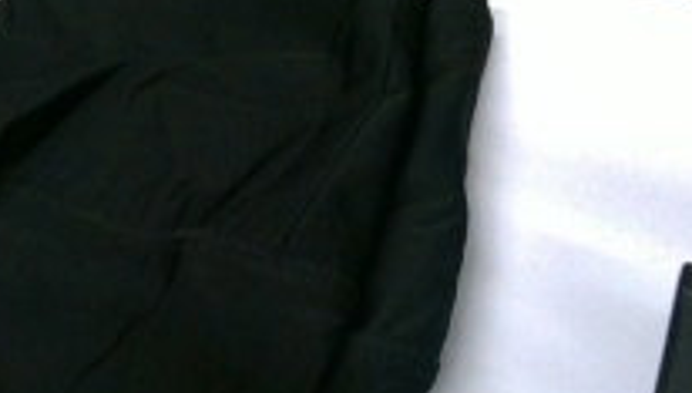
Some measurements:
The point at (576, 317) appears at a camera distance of 150 mm.
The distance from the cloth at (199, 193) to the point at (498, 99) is 76 mm.
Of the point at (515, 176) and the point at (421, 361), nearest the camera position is the point at (421, 361).
